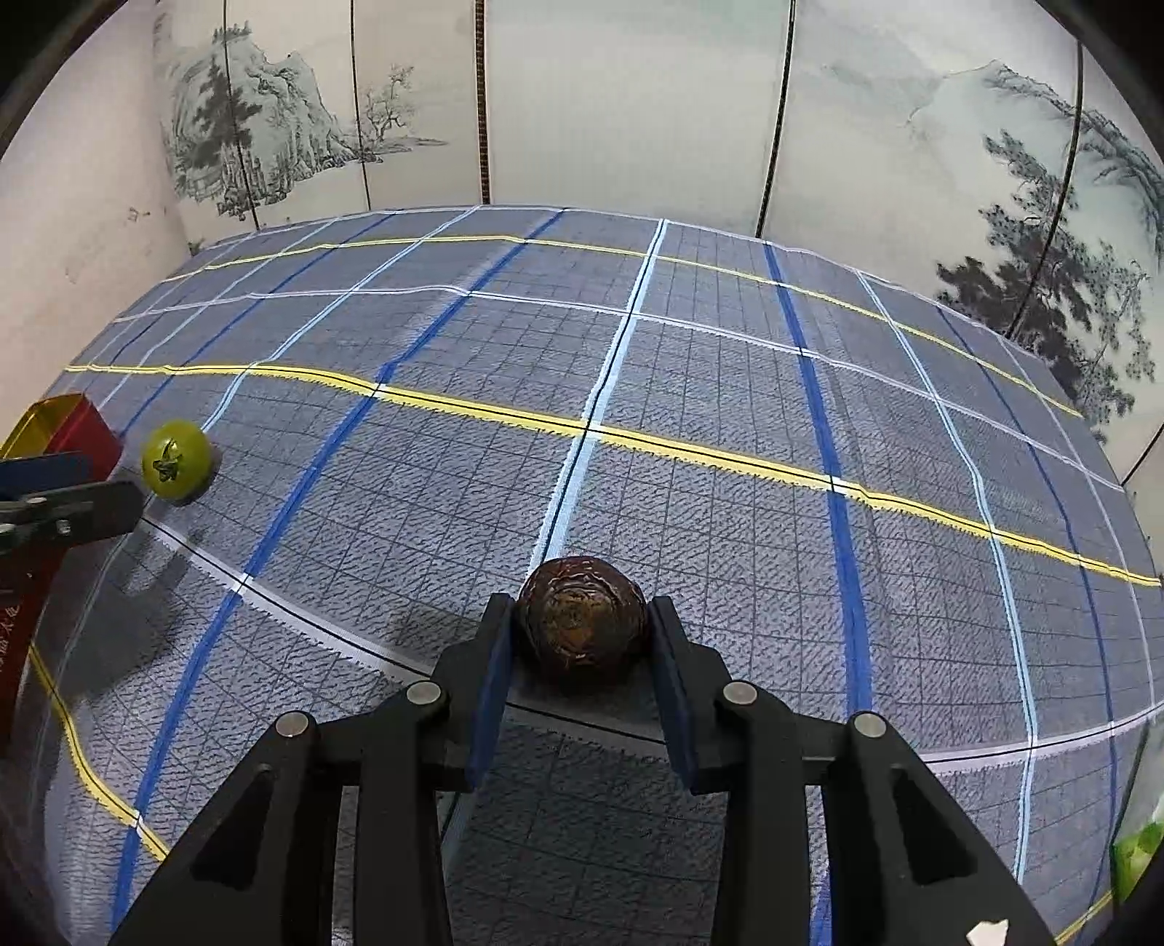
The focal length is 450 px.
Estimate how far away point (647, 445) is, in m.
0.17
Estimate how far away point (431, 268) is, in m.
0.29
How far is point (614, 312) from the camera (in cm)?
24.5
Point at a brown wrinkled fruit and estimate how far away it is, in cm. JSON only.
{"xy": [583, 626], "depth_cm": 10.4}
